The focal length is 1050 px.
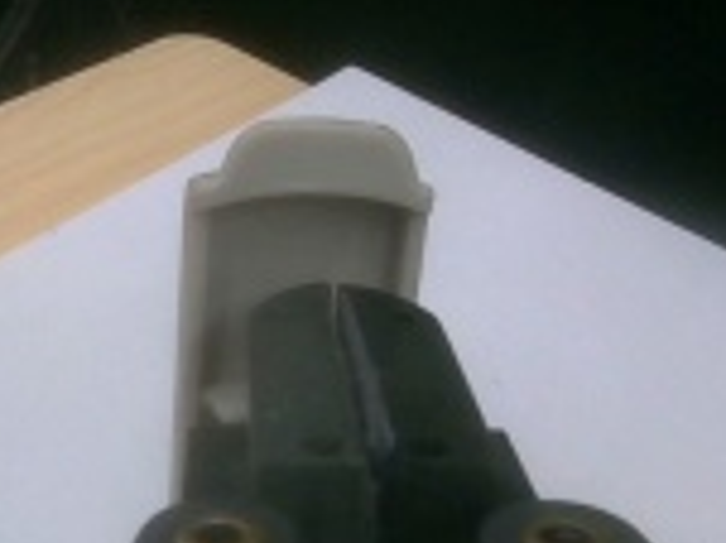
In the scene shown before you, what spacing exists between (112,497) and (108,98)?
25.7cm

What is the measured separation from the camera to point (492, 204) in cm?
45.3

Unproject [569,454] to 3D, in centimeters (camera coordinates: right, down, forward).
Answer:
(6.6, 5.9, 34.7)

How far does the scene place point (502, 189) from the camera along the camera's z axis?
46.3 centimetres

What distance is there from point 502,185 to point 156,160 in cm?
15.3

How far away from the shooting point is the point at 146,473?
30.2 centimetres

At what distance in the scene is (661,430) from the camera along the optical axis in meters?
0.365

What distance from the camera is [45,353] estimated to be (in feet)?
1.080

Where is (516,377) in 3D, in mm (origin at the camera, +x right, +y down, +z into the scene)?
(52, 37, 370)

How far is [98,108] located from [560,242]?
219 mm

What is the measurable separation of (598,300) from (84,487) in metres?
0.216

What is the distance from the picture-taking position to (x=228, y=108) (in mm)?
509

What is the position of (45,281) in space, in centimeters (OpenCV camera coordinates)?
(-11.1, 0.3, 35.6)

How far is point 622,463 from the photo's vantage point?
34.9 centimetres

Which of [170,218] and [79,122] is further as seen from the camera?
[79,122]

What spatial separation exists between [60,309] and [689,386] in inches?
8.78

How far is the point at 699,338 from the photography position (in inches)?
16.10

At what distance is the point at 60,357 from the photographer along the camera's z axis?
0.329 m

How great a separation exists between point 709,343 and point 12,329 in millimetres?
255
